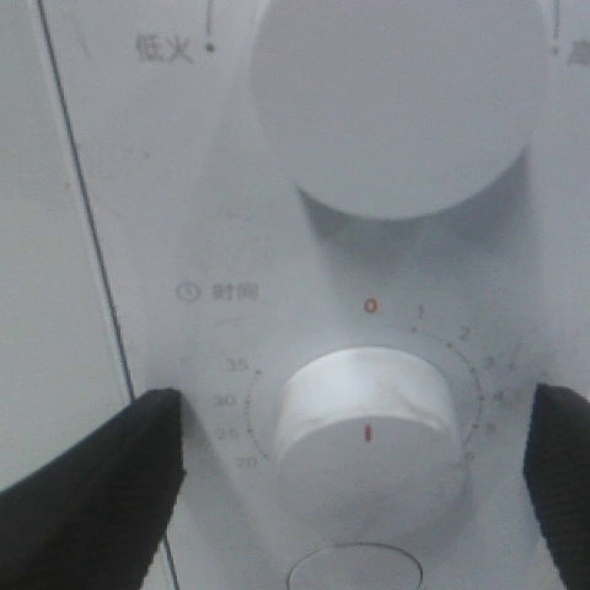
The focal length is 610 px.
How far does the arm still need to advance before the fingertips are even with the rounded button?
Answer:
about 2.0 centimetres
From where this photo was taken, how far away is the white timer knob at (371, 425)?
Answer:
about 10.7 centimetres
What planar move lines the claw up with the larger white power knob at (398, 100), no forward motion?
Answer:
right: 0.5 centimetres, up: 6.5 centimetres
